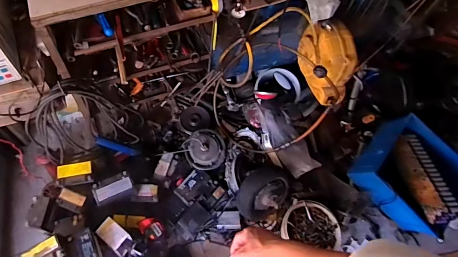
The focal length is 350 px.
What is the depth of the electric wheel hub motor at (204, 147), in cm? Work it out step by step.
Edge pixels: (183, 148), (226, 148)
Real span ≈ 18.3 cm
Apparent span = 226 - 183 = 43 px
Distance = focal length · real span / apparent span = 350 · 18.3 / 43 = 149.0 cm
